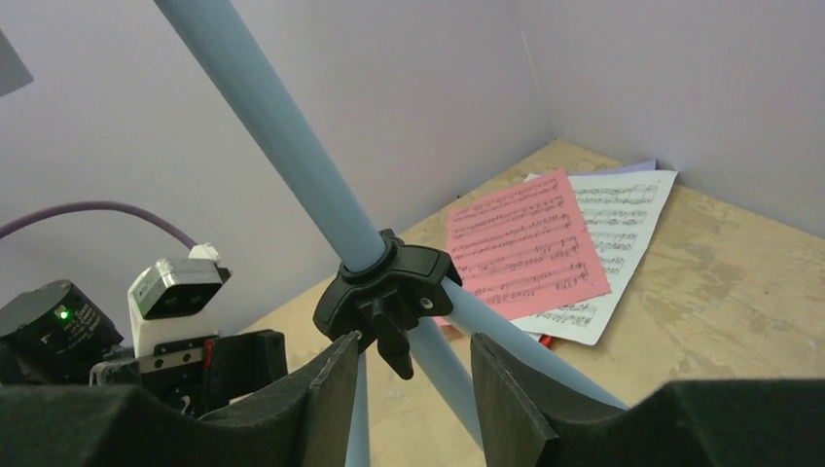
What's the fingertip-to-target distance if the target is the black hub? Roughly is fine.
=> roughly 1 inch
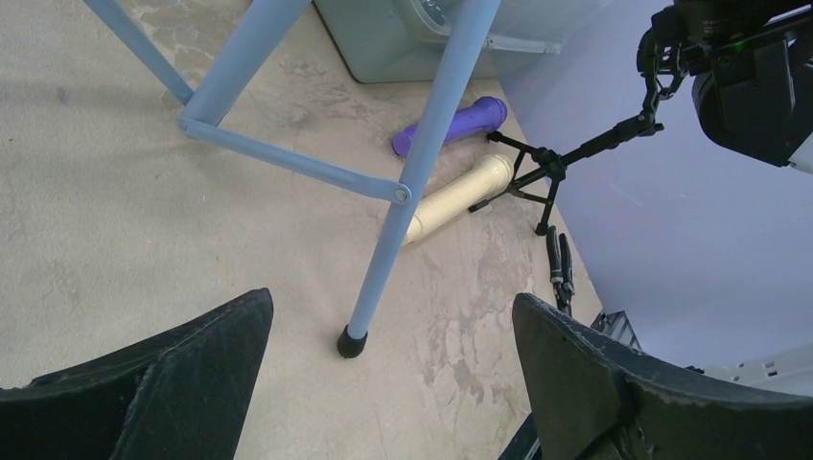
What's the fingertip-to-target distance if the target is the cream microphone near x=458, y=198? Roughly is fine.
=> roughly 12 inches
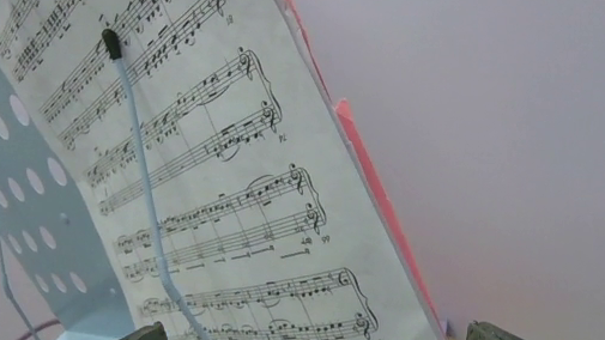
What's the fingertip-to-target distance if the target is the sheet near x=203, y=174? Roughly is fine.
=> roughly 4 inches
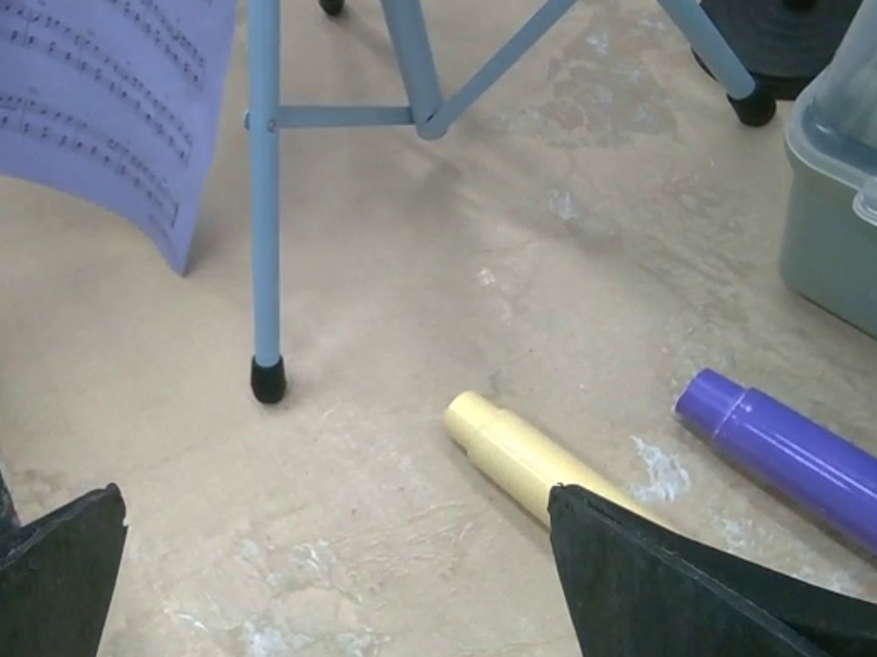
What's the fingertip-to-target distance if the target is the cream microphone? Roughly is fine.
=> roughly 8 inches
